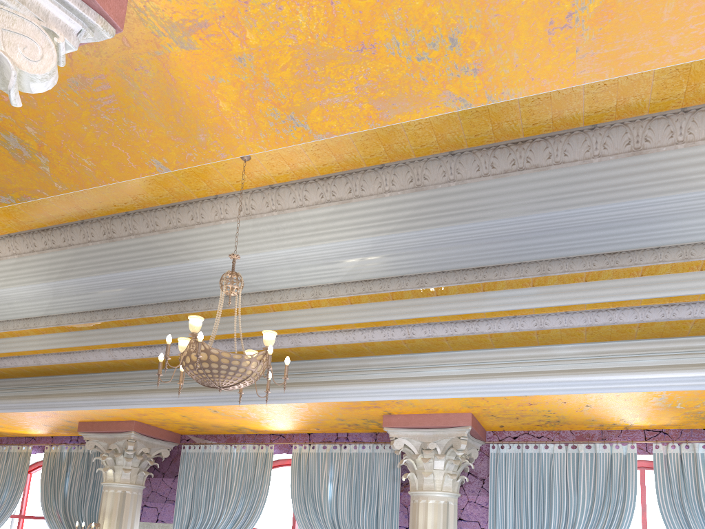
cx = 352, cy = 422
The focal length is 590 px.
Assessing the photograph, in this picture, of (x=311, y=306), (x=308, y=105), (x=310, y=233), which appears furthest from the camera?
(x=311, y=306)

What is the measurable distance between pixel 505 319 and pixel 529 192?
1.17 metres

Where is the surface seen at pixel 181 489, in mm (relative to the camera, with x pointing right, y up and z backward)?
(-2606, -1009, -8981)

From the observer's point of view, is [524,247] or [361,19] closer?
[361,19]

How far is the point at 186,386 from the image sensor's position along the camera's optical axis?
7314 mm

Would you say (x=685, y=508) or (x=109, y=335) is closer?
(x=685, y=508)

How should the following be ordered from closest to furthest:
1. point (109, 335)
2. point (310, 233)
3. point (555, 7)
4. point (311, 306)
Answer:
1. point (555, 7)
2. point (310, 233)
3. point (311, 306)
4. point (109, 335)

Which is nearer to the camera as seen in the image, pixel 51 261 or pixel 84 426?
pixel 51 261

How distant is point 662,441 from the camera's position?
6.74 m

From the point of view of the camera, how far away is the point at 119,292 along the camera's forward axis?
22.3 ft

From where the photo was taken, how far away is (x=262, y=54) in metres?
1.88

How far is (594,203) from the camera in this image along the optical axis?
15.3ft

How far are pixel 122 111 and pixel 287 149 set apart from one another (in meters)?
3.03

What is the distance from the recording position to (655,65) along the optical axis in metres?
1.83

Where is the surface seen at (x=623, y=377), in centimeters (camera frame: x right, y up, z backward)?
(248, 41, -539)

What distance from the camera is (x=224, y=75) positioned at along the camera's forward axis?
197cm

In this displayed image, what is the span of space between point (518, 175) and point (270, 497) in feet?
19.7

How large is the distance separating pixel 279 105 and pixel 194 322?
2464mm

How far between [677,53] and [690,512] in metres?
5.86

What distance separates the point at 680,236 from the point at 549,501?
339 cm

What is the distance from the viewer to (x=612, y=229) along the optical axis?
4878 mm

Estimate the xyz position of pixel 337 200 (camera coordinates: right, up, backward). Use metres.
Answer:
(-0.14, 2.01, -5.32)

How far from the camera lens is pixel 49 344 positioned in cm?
743
